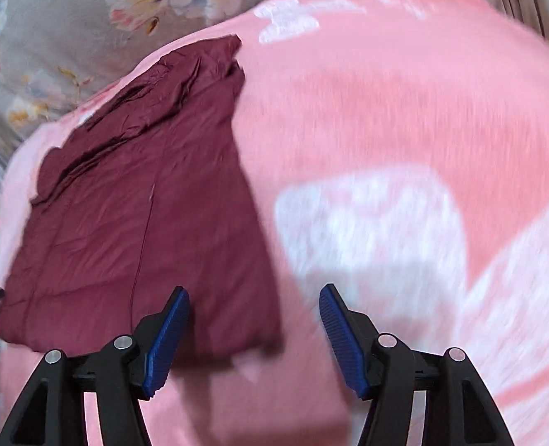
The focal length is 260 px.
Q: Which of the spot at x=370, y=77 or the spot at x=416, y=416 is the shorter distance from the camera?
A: the spot at x=416, y=416
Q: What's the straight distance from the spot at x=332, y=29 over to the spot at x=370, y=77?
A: about 0.185 m
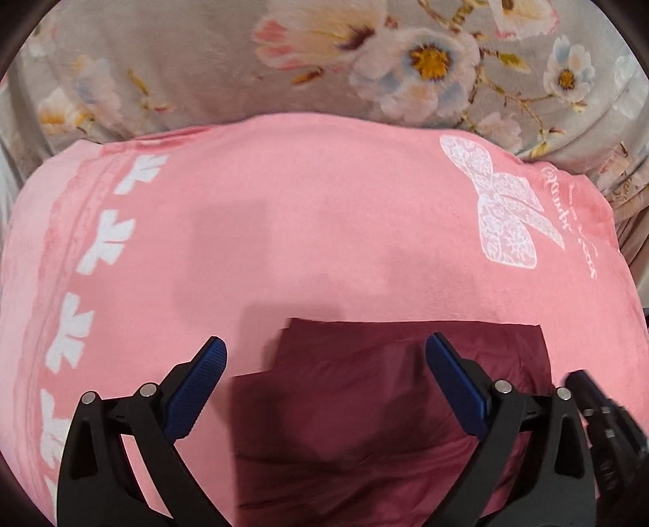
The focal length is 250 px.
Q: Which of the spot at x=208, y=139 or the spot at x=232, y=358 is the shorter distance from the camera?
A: the spot at x=232, y=358
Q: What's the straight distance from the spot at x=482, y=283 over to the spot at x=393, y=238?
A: about 0.116 m
